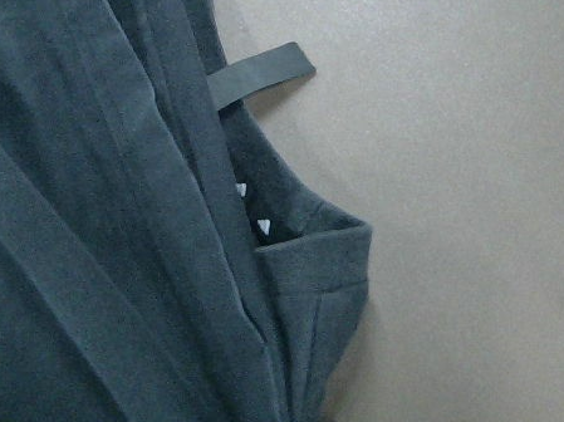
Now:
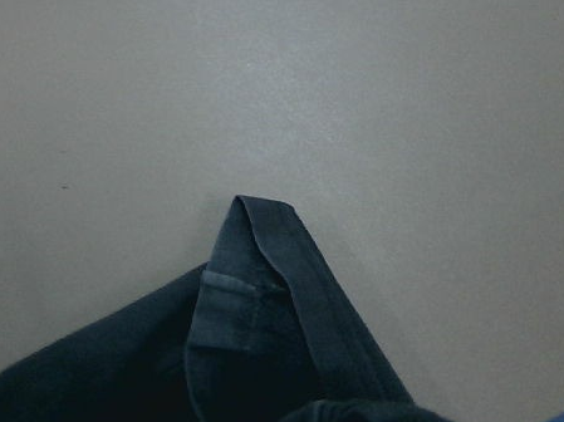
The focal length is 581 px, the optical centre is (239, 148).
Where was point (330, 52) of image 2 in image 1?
out of view
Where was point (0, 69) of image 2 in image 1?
out of view
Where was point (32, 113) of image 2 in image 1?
out of view
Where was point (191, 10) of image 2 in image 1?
out of view
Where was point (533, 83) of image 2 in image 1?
out of view
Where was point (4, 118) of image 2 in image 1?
out of view
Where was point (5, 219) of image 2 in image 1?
out of view
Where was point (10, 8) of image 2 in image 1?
out of view
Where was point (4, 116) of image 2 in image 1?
out of view
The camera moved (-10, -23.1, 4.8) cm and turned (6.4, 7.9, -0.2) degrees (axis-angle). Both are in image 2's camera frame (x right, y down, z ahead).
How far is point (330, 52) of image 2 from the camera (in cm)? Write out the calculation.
Match in image 1: out of view, so can't triangulate
Depth ≈ 33.2 cm
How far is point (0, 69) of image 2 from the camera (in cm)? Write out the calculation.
Match in image 1: out of view, so can't triangulate
Depth ≈ 34.7 cm
